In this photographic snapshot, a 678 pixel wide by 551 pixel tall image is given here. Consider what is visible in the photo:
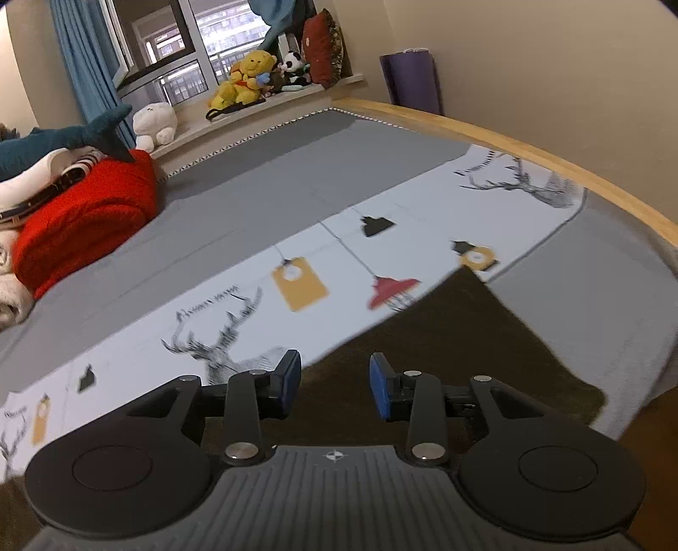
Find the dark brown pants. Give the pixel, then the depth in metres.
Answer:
(479, 339), 0.311 metres

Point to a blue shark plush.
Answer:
(64,140)

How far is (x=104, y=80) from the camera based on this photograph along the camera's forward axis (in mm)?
1202

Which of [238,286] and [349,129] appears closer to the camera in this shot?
[238,286]

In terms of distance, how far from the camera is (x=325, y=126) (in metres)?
1.125

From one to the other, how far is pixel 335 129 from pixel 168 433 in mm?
1163

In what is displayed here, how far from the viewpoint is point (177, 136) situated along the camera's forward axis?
124.9 centimetres

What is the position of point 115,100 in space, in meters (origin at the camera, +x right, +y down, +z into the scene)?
(-1.330, -1.109, 1.317)

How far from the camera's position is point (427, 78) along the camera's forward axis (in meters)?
1.093

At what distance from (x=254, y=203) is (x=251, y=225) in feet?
0.346

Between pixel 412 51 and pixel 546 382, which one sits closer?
pixel 546 382

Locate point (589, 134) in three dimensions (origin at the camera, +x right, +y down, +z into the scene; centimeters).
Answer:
(76.6, -45.4, 64.8)

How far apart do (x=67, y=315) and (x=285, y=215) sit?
0.670 m

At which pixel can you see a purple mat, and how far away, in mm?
[411,81], 1097 mm

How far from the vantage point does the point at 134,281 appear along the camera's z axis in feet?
2.110

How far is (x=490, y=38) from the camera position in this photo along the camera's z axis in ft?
2.475

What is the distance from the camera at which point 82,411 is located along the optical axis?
392mm

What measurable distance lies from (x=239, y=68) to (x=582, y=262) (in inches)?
66.37

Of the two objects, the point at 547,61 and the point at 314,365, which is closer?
the point at 314,365

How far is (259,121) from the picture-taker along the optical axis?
4.189 ft
